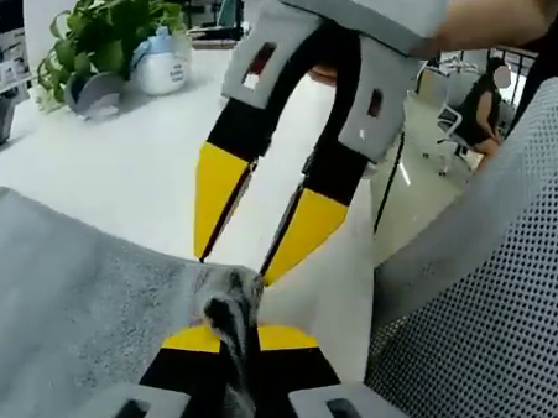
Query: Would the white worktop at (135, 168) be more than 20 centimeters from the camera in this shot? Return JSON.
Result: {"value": true}
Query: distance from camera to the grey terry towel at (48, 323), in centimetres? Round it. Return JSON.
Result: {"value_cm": 11}
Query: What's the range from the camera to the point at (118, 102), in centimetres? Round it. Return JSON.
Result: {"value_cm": 42}
